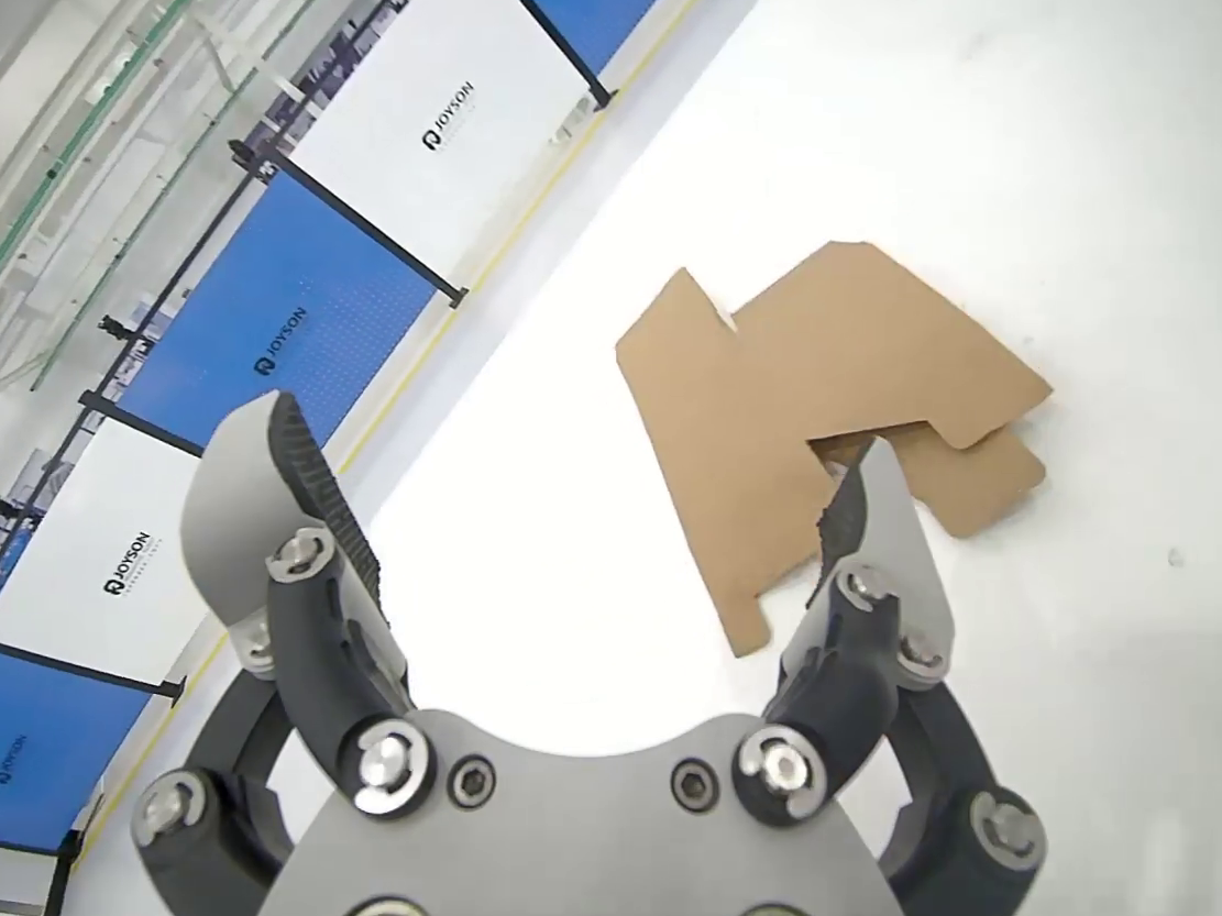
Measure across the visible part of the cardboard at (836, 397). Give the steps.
True span ~ 15.9 cm
Edge pixels: (667, 487), (975, 323)
Span in the image = sqrt((975 - 667)**2 + (487 - 323)**2) = 349 px
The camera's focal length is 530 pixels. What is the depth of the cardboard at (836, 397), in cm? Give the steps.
Depth = focal length * true span / span in the image = 530 * 15.9 / 349 = 24.1 cm
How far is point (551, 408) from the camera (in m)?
0.424
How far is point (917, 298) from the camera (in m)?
0.234
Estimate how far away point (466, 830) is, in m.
0.054
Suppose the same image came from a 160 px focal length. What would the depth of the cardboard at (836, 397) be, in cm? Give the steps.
Depth = focal length * true span / span in the image = 160 * 15.9 / 349 = 7.3 cm
